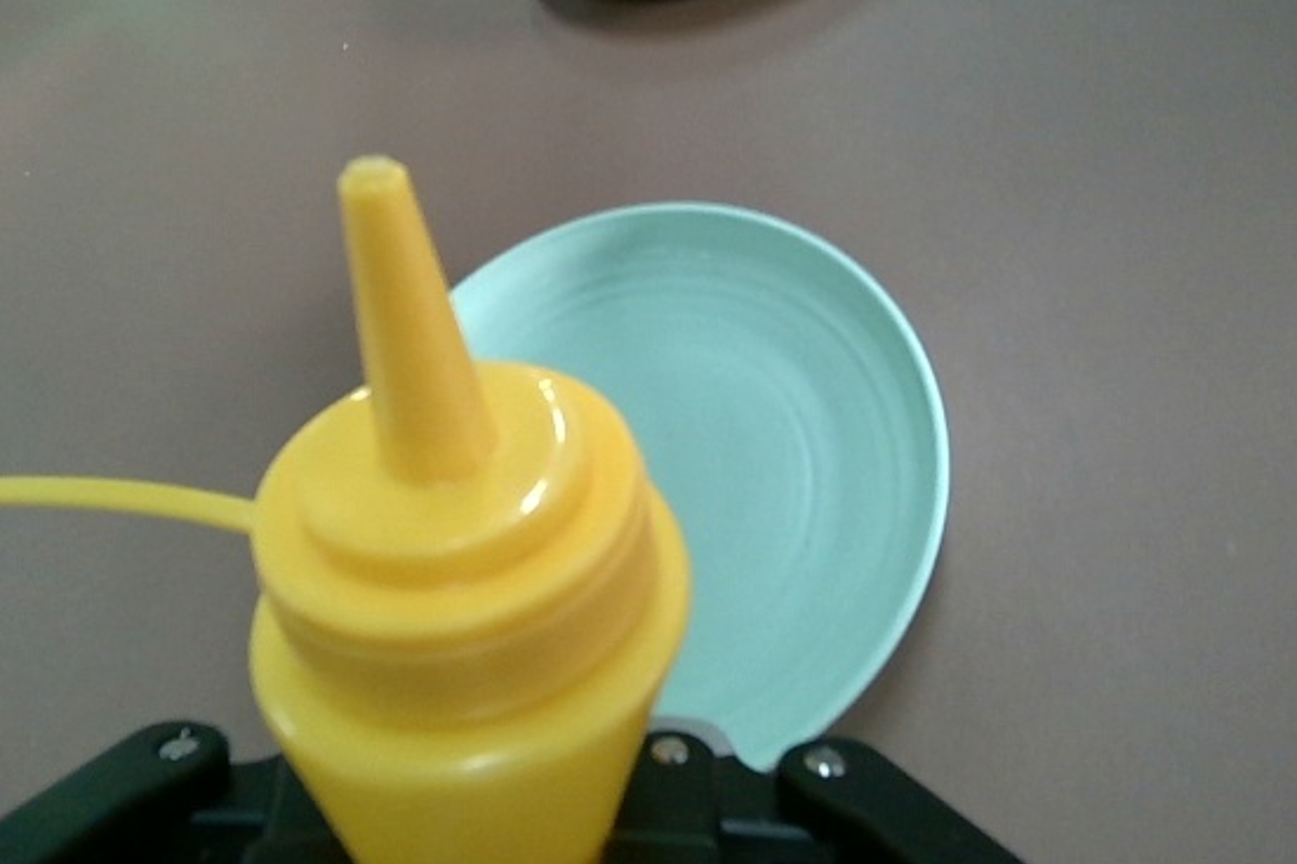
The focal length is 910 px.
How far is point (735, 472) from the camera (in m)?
0.285
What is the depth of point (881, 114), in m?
0.349
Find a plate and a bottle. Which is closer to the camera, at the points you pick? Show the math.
Plate: pixel (775, 389), depth ≈ 29.5 cm
Bottle: pixel (471, 559), depth ≈ 8.4 cm
Comparison: 8.4 < 29.5
Answer: bottle
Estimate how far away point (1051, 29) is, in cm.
34.3
